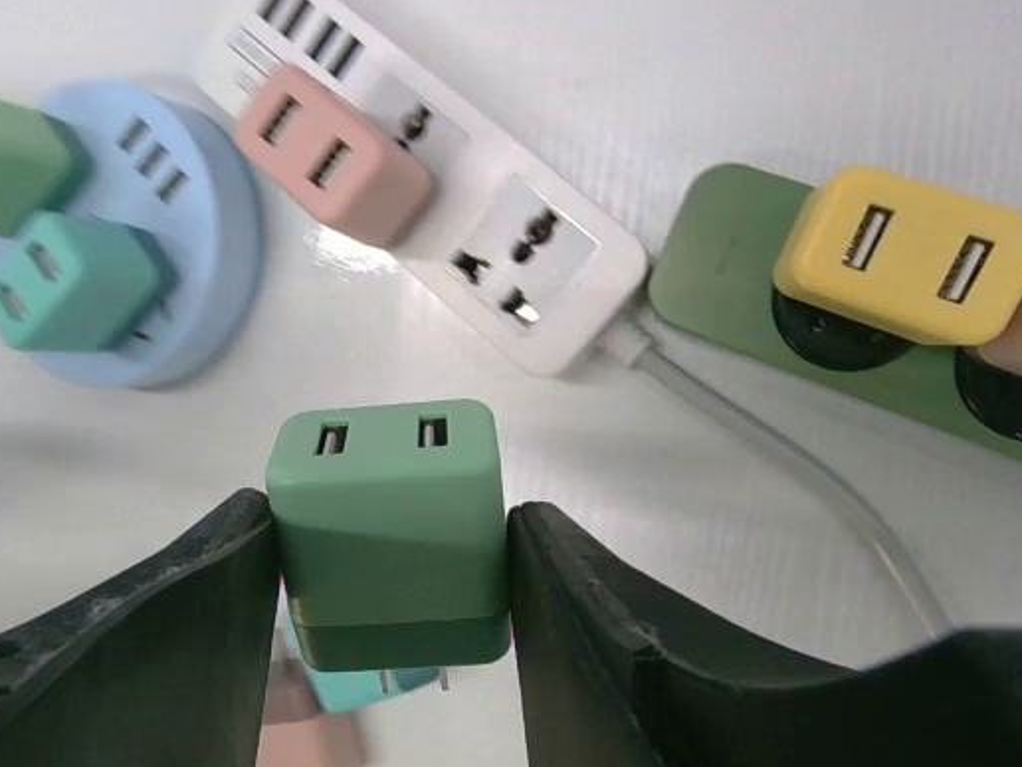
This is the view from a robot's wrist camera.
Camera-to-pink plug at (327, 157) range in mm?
188 mm
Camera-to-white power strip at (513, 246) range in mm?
219 mm
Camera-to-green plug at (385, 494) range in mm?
125 mm
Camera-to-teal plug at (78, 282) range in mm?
223 mm
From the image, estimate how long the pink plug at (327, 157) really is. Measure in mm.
52 mm
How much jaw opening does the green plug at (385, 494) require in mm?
37 mm
